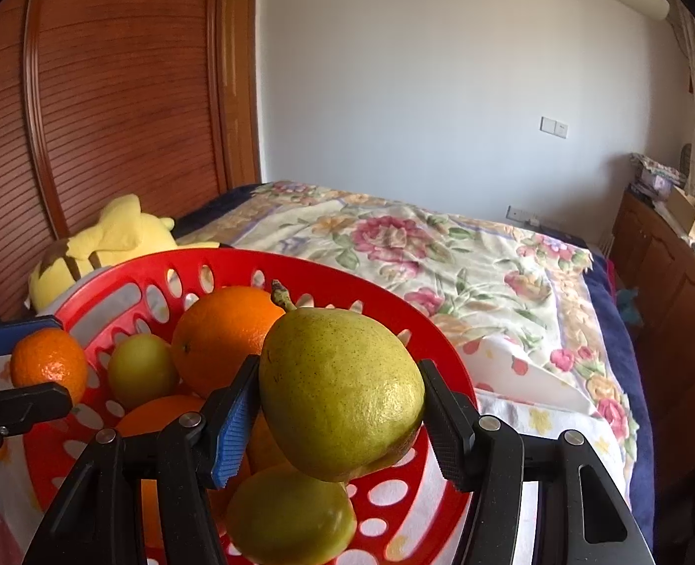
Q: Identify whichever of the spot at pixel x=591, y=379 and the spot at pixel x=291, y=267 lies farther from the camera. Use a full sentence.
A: For the spot at pixel x=591, y=379 versus the spot at pixel x=291, y=267, the deeper object is the spot at pixel x=591, y=379.
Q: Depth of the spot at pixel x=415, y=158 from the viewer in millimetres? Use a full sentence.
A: Judging by eye, the spot at pixel x=415, y=158 is 1730 millimetres from the camera.
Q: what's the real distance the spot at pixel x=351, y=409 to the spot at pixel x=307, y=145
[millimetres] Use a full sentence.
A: The spot at pixel x=351, y=409 and the spot at pixel x=307, y=145 are 2124 millimetres apart.
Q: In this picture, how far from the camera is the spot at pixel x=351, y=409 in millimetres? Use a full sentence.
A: Looking through the camera, the spot at pixel x=351, y=409 is about 78 millimetres away.
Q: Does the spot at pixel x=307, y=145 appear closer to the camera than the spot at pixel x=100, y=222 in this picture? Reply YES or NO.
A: NO
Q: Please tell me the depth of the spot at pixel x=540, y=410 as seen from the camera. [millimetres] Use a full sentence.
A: Judging by eye, the spot at pixel x=540, y=410 is 203 millimetres from the camera.
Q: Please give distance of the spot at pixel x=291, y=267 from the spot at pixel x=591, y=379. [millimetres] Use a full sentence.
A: The spot at pixel x=291, y=267 and the spot at pixel x=591, y=379 sit about 703 millimetres from each other.
